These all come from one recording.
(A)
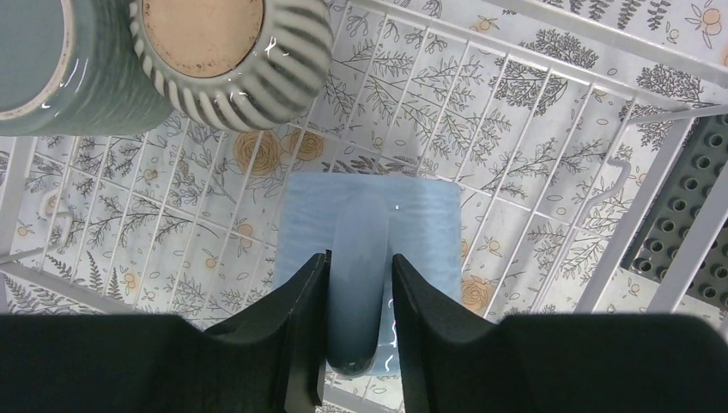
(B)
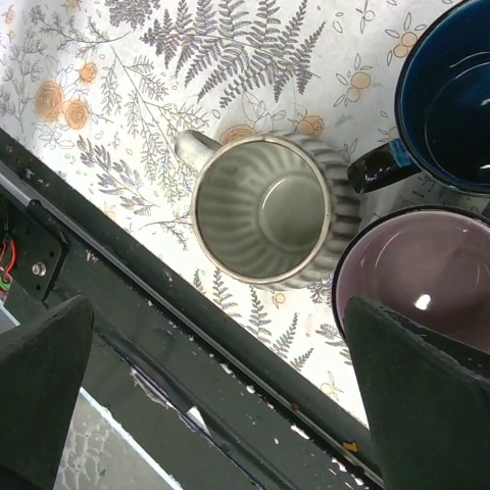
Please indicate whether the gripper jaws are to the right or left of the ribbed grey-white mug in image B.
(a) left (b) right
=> a
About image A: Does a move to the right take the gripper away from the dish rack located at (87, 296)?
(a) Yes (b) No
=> a
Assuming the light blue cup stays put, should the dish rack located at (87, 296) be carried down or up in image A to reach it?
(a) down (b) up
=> b
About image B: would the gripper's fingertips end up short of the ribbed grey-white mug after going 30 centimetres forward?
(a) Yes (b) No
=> b
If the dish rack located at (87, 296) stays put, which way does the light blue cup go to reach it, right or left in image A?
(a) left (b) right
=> a
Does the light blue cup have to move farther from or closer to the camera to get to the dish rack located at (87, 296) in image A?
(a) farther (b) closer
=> a
